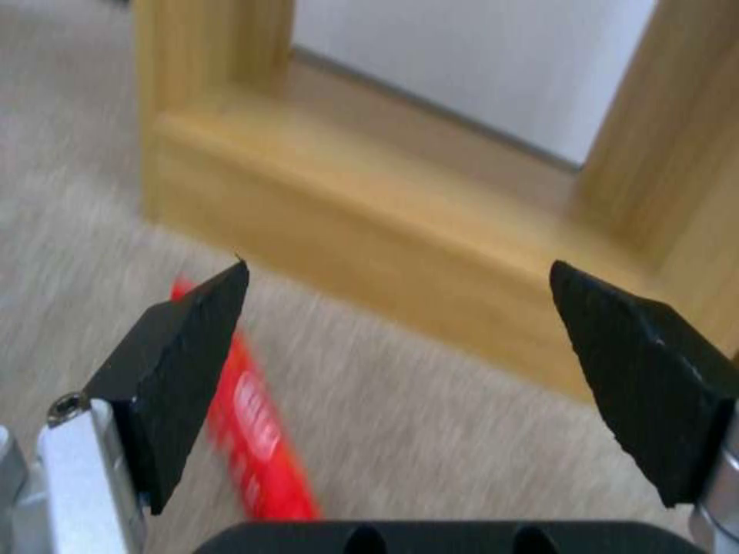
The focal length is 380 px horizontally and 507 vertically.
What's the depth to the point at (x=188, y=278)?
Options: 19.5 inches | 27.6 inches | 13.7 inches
13.7 inches
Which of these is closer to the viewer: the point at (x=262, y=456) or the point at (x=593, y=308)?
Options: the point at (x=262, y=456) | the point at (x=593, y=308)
the point at (x=593, y=308)
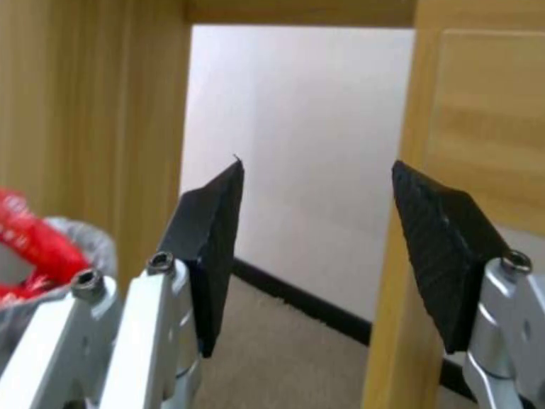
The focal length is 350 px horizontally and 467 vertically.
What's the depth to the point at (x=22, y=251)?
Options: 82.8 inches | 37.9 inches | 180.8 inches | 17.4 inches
17.4 inches
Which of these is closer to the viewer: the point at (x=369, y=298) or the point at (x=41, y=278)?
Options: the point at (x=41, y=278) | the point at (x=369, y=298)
the point at (x=41, y=278)
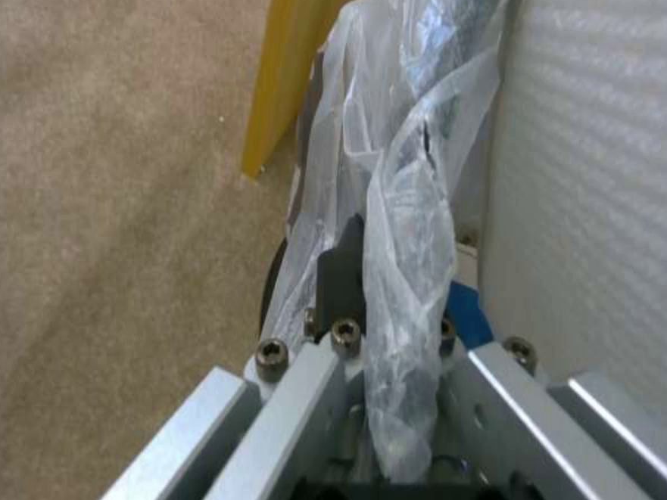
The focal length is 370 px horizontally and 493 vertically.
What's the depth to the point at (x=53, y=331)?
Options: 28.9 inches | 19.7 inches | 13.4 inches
13.4 inches
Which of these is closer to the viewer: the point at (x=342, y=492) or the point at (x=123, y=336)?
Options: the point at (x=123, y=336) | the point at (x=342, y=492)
the point at (x=342, y=492)
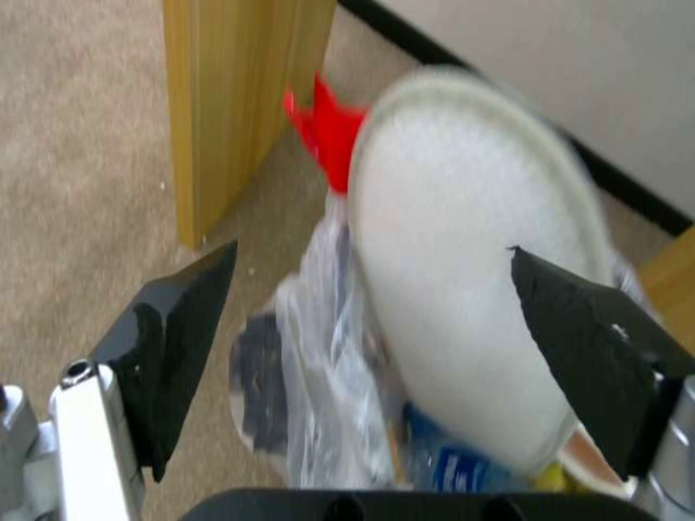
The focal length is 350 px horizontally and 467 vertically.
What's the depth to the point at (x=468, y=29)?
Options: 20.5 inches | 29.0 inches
29.0 inches
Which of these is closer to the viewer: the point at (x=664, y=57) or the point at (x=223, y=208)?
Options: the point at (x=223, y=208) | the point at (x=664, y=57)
the point at (x=223, y=208)
